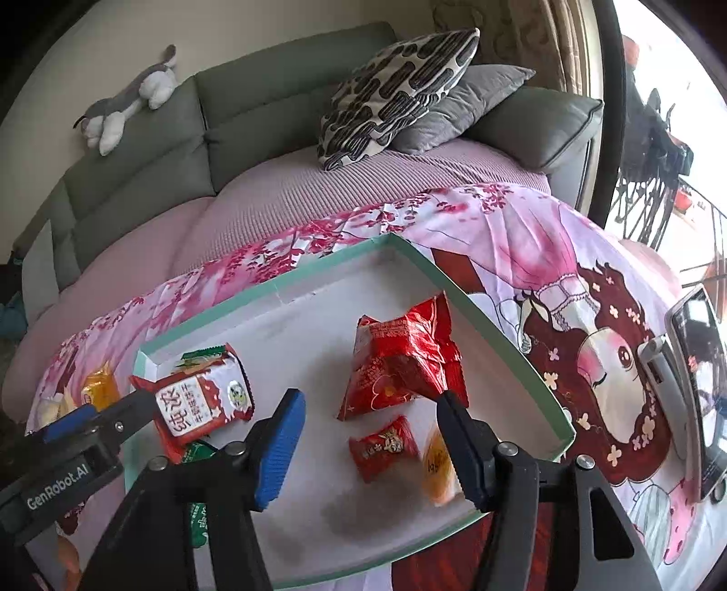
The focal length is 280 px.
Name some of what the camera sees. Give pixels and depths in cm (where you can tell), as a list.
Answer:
- orange pack [437, 464]: 12.6 cm
- small red pack [384, 448]: 14.4 cm
- big red pack [405, 364]: 14.4 cm
- stand [666, 385]
- red-and-white milk snack pack [201, 399]: 15.0 cm

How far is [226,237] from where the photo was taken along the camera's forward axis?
15.96 inches

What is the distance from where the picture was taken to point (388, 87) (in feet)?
1.234

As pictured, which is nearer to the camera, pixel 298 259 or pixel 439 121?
pixel 298 259

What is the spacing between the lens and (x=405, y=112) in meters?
0.405

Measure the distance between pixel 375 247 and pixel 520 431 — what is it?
20.1 cm

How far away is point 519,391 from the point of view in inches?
6.00

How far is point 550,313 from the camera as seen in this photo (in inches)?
7.73

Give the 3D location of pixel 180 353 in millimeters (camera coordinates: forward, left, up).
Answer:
(241, 194, -33)

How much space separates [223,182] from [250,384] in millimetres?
877

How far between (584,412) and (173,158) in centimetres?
119.3

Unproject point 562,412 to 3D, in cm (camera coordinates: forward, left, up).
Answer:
(12.1, -10.7, -5.0)

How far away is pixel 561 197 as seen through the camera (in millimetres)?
501

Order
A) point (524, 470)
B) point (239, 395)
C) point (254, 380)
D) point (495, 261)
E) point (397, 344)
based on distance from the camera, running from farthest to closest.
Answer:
1. point (495, 261)
2. point (254, 380)
3. point (239, 395)
4. point (397, 344)
5. point (524, 470)

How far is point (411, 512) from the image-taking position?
0.129 metres

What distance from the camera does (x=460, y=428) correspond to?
86mm

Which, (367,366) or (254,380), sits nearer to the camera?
(367,366)

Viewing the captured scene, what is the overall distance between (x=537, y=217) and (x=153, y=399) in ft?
1.387
